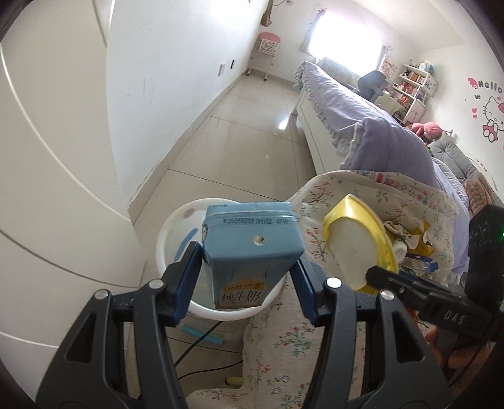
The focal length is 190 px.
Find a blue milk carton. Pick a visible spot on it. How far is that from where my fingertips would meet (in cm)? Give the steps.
Where the fingertips would meet: pixel (243, 248), depth ~ 13.1 cm
Blue milk carton: pixel (252, 249), depth ~ 9.1 cm
Forward = object depth - fingertip depth = 9.1 - 13.1 = -4.0 cm
Right of the fingertips ~ 0.4 cm
Down from the fingertips ~ -1.0 cm
Total distance = sqrt(forward**2 + right**2 + down**2) = sqrt((-4.0)**2 + 0.4**2 + (-1.0)**2) = 4.1 cm
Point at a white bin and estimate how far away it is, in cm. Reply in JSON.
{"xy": [167, 239], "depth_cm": 25.5}
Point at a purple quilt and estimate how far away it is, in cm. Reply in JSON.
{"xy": [372, 126], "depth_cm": 32.6}
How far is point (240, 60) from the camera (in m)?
1.65
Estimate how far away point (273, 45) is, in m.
2.14
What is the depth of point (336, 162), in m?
0.74
